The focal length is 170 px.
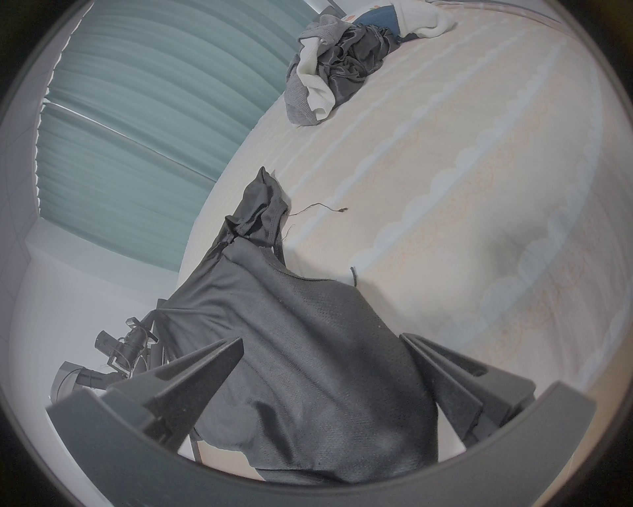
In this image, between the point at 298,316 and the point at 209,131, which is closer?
the point at 298,316

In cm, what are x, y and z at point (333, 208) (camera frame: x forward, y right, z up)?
(16.8, 1.7, 4.6)

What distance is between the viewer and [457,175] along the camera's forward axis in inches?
3.64

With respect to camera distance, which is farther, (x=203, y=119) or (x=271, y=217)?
(x=203, y=119)

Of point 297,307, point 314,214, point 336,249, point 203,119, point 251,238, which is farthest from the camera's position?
point 203,119

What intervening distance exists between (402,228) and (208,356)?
138 mm

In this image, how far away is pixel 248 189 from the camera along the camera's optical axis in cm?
29.1

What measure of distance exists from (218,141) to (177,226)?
113.1 centimetres

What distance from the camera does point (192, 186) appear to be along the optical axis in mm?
1403

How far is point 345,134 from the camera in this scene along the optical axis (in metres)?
0.195

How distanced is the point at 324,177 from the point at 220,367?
20.1 centimetres

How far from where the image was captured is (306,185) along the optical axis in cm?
21.5

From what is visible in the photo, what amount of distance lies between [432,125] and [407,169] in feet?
0.186

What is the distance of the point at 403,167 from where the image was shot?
4.96 inches

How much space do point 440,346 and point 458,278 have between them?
41 mm

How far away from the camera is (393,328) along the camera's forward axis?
96 millimetres

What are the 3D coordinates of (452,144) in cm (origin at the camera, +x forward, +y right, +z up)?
(9.8, 10.8, 8.7)

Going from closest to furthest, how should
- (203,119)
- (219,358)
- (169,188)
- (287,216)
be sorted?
(219,358)
(287,216)
(203,119)
(169,188)

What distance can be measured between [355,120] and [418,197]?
161 millimetres

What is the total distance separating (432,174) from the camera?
4.18 inches

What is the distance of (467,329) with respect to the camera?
68 millimetres

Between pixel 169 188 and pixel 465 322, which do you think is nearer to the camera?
pixel 465 322

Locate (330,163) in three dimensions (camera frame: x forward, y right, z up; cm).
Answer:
(19.6, 1.8, 11.1)
